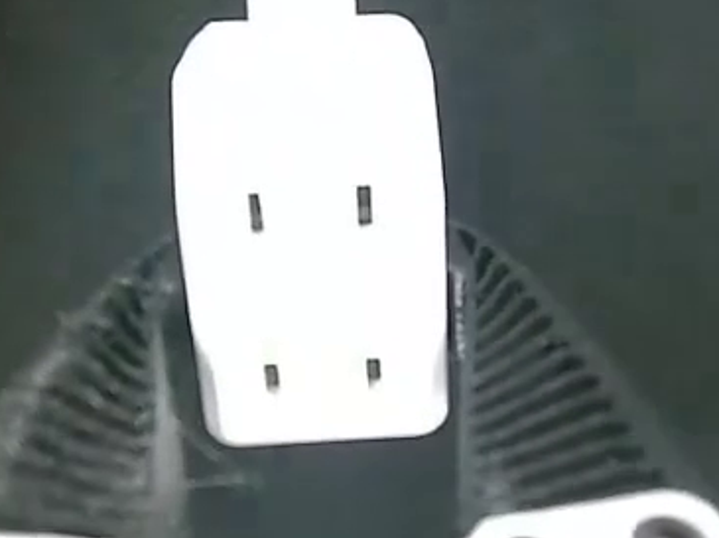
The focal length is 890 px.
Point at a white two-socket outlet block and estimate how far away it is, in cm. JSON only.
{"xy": [310, 174], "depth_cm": 11.3}
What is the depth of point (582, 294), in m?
0.209
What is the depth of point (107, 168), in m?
0.181
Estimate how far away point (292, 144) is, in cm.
11.3
